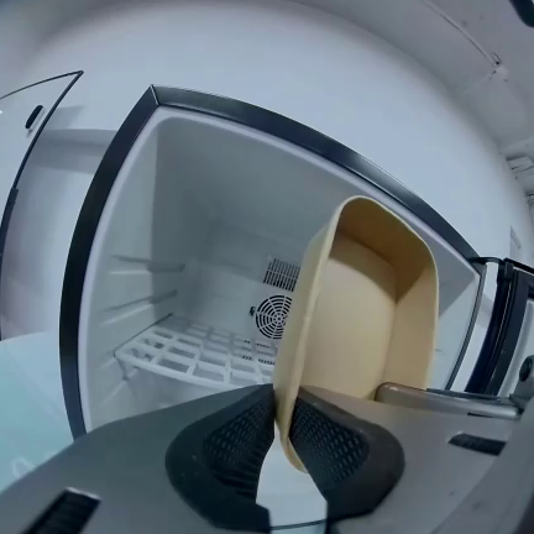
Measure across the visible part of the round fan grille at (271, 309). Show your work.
Real size ≈ 7.6 cm
Opposite edges: (264, 335), (276, 294)
Size in the image = √((276 − 264)² + (335 − 294)²) = 43 px
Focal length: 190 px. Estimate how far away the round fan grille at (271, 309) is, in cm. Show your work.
Depth = focal length × real size ÷ size in the image = 190 × 7.6 ÷ 43 = 33.6 cm
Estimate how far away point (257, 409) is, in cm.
8.3
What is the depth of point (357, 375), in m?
0.139
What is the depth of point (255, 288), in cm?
32.1
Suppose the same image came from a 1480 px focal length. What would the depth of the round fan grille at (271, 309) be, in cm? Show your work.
Depth = focal length × real size ÷ size in the image = 1480 × 7.6 ÷ 43 = 261.6 cm
